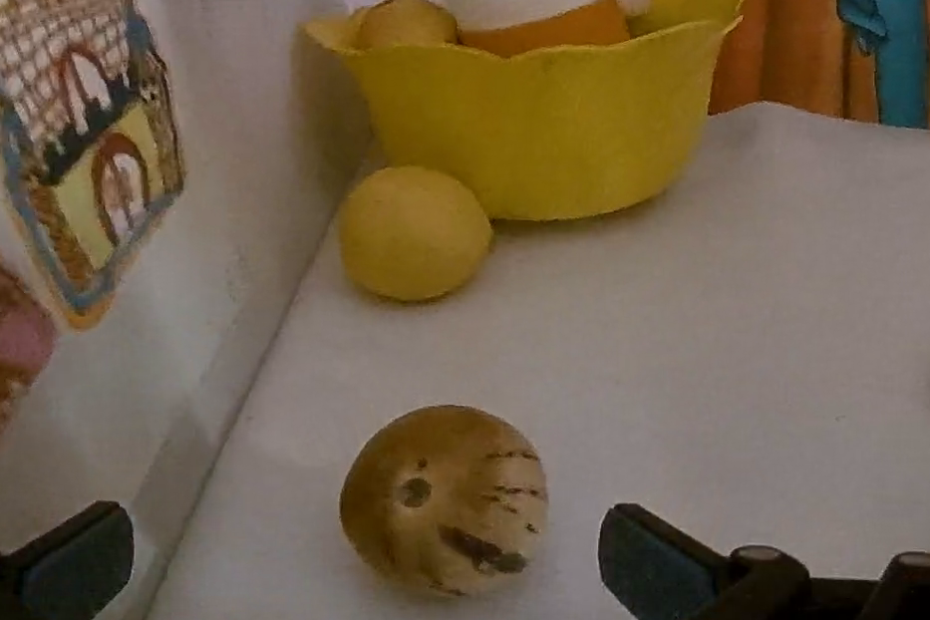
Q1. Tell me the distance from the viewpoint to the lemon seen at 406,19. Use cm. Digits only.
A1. 33

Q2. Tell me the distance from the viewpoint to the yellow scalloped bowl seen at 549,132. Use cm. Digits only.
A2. 29

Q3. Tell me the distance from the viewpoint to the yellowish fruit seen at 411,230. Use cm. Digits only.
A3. 28

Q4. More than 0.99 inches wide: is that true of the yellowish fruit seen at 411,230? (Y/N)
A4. Y

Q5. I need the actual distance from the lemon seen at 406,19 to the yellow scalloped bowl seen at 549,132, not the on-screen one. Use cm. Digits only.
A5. 10

